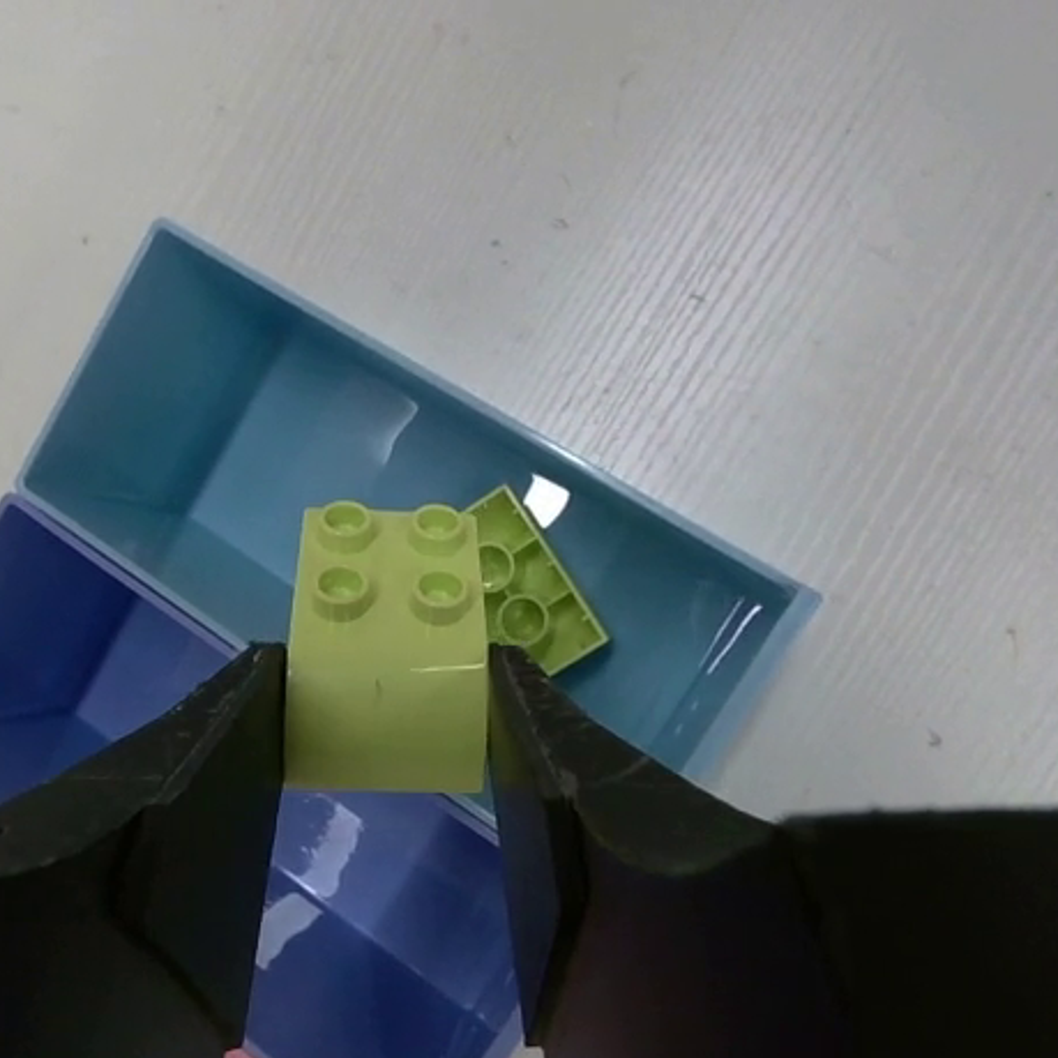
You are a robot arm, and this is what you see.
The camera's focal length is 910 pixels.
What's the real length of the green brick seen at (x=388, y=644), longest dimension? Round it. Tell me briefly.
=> 5 cm end to end.
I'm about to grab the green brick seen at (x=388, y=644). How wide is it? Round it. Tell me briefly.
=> 3 cm
